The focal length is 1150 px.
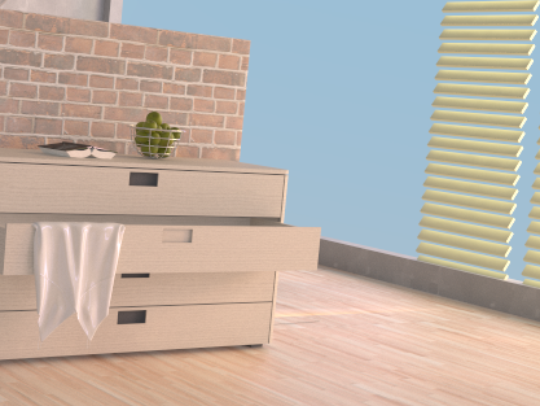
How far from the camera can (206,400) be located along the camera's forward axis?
3.18m

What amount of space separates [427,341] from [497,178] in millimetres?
1222

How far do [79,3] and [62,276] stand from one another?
5066mm

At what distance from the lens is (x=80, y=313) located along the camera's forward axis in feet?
10.5

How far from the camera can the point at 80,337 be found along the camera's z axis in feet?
11.4

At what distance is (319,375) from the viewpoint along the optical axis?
362 centimetres

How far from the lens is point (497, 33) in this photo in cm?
533

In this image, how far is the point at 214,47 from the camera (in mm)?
4191

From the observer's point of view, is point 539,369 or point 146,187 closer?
point 146,187

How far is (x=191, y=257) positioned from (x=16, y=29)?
97cm

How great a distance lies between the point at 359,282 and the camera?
224 inches

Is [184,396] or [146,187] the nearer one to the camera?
[184,396]

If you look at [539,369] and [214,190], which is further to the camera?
[539,369]

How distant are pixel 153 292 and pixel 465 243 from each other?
2245 millimetres

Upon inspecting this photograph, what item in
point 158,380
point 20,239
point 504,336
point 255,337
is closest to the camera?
point 20,239

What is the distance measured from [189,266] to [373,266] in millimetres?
2566

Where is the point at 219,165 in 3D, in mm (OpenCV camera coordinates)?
(-169, -124, 3803)

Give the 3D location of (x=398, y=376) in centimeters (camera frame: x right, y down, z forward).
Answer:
(41, 55, 372)

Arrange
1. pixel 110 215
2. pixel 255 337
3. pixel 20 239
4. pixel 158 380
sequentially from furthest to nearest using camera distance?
pixel 255 337
pixel 110 215
pixel 158 380
pixel 20 239

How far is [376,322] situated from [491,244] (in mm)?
953

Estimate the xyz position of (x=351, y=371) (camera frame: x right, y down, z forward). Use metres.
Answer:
(0.26, 0.54, 3.73)

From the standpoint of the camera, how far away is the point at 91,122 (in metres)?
3.91

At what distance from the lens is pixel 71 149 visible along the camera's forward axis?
3.46 m
